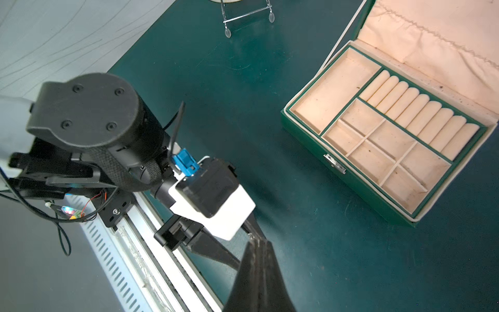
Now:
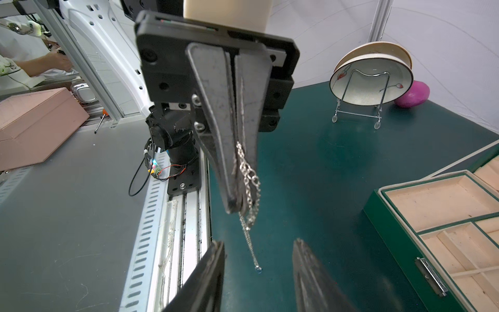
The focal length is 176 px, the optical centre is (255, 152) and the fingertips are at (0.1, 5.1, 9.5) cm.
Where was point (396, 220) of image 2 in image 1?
[304, 132]
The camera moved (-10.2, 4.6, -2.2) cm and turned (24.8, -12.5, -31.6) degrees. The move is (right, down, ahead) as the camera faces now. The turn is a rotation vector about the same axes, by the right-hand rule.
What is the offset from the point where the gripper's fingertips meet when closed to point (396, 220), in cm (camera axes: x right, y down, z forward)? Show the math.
In image 1: (304, 132)
Lens distortion: small
Corrected for the turn = (304, 132) rotated by (-24.8, 12.5, 31.6) degrees = (334, 255)
Shift in x = 334 − 396 = -62 px
Pixels from centre = 334 − 255 = 79 px
Depth = (focal length × move right − pixels from centre × move ahead) / shift = (176 × (-10.2) − 79 × (-2.2)) / (-62) = (-1795.2 − (-173.8)) / (-62) = -1621.4 / (-62) = 26.2 cm
Right of the camera ≈ 21.1 cm
Down from the camera ≈ 9.6 cm
Offset = (right, down, depth) − fingertips = (21.1, 9.6, 26.2) − (0.1, 5.1, 9.5) = (21.0, 4.5, 16.7) cm
Would closing now pinch that exact spot? no
